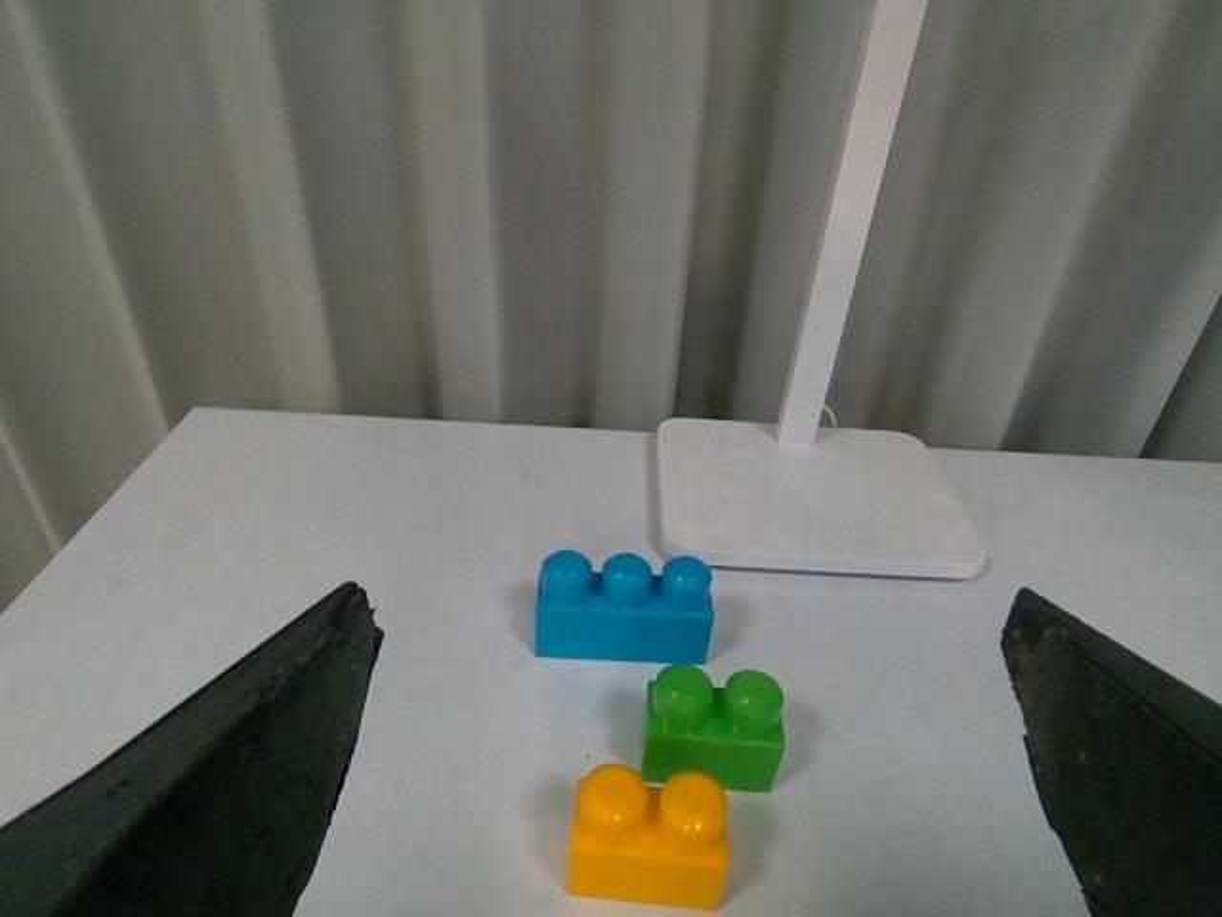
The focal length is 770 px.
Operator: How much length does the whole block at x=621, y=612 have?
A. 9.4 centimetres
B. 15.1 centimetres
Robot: A
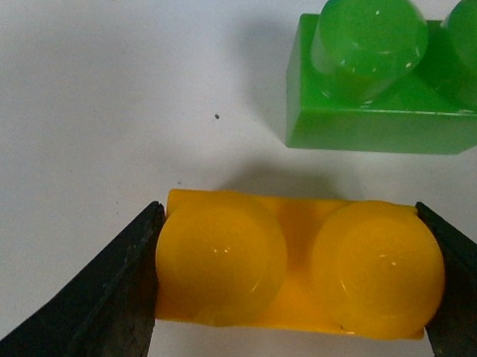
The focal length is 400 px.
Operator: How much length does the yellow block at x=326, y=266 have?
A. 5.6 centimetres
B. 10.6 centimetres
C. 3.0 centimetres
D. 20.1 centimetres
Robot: A
